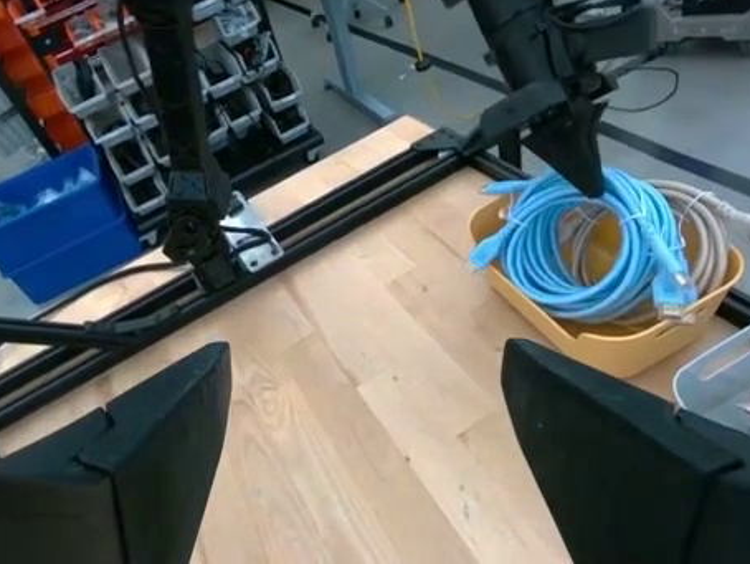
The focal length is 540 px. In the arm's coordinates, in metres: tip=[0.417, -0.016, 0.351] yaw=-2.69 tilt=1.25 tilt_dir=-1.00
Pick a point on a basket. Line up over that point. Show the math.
Basket: pixel (613, 348)
Spot straight below the gripper: below the image
Offset right in the image ≈ 0.132 m
Offset up in the image ≈ 0.204 m
Image right, in the arm's axes = (cos(yaw), sin(yaw)) = (cos(-2.69), sin(-2.69)) = (-0.900, -0.436)
Image up, in the arm's axes = (-sin(yaw), cos(yaw)) = (0.436, -0.900)
Move = offset right · image right + offset up · image up = 0.132 · (-0.900, -0.436) + 0.204 · (0.436, -0.900) = (-0.030, -0.241) m
Goal = tip + move = (0.417, -0.016) + (-0.030, -0.241) = (0.387, -0.257) m
Distance to move = √((-0.030)² + (-0.241)²) = 0.243 m
Lined up already (within 0.02 m)? 0.243 ≥ 0.02, so no
